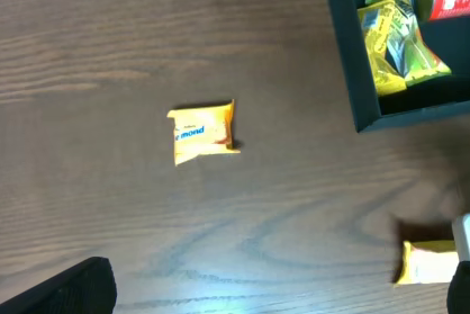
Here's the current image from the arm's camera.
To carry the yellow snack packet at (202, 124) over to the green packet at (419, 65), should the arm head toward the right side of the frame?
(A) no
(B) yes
(B) yes
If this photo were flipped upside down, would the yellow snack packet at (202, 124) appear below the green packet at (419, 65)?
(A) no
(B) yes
(A) no
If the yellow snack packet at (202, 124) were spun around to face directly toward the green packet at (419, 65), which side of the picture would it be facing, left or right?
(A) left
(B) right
(B) right
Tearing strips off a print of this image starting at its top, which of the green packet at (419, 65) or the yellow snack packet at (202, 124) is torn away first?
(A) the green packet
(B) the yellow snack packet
(A) the green packet
